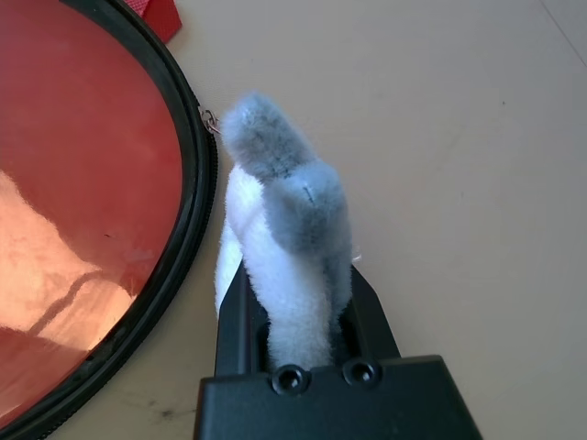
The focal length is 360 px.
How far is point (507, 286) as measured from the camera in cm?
21.2

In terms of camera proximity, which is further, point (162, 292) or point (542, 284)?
point (542, 284)

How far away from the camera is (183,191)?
167mm

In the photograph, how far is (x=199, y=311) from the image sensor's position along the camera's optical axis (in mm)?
164

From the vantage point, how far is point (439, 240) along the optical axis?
0.199 meters

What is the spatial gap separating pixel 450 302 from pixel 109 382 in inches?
6.83

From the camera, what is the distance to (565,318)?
0.224 m

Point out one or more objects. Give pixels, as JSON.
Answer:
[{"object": "white fluffy ball", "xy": [280, 266]}]

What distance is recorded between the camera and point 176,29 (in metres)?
0.177

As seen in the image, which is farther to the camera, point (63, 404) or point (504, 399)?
point (504, 399)

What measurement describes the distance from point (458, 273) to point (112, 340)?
0.178 meters

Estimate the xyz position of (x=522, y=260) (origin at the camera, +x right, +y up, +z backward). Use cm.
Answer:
(14.1, -2.5, -21.6)

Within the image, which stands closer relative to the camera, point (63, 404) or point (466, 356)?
point (63, 404)

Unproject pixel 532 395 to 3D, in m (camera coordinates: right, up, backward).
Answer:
(0.145, -0.105, -0.212)

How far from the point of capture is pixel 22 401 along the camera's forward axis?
0.141 m

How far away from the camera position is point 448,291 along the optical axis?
0.199 m

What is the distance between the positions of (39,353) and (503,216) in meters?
0.246

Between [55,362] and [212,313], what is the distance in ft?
0.213
